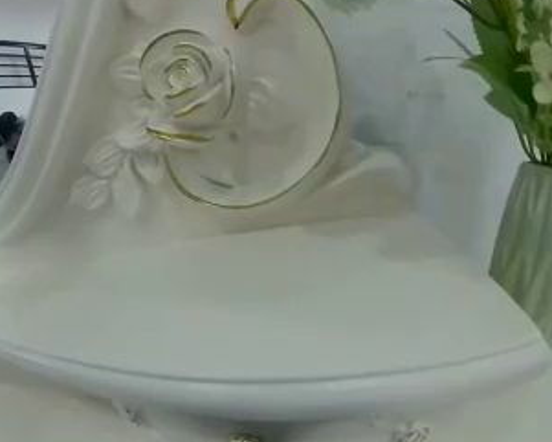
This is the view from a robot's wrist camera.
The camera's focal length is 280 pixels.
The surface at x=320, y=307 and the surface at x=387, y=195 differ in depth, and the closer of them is the surface at x=320, y=307.
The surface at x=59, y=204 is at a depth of 21cm.
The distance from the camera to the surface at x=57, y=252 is 22cm.
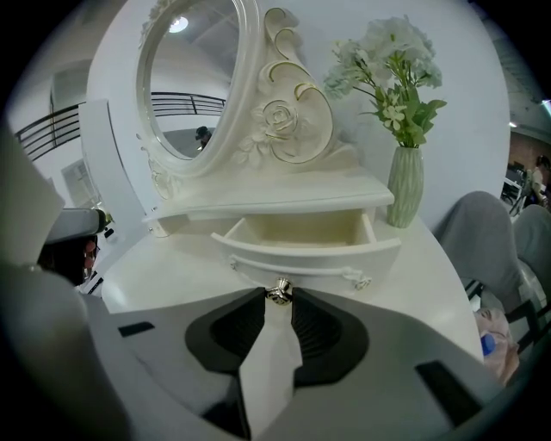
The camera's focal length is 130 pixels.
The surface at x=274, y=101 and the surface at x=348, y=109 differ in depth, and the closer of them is the surface at x=348, y=109.
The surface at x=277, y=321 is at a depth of 12cm.
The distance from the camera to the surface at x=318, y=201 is 12cm.
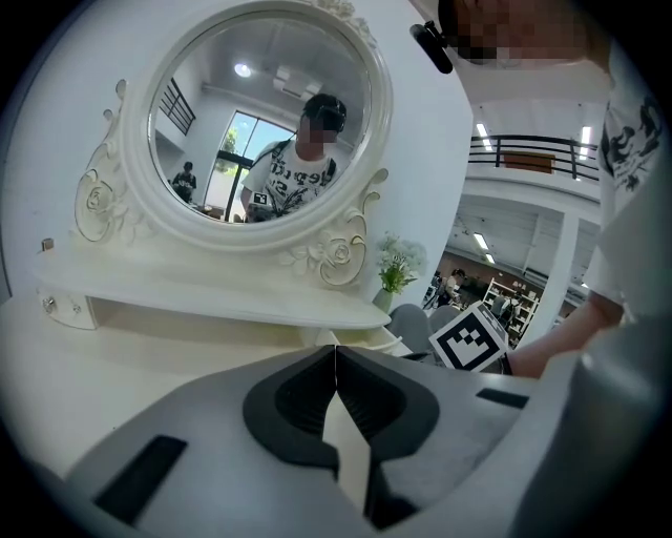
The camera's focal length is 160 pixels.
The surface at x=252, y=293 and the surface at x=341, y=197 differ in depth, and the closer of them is the surface at x=252, y=293.
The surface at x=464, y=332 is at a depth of 14cm.
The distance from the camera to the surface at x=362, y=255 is 40cm.
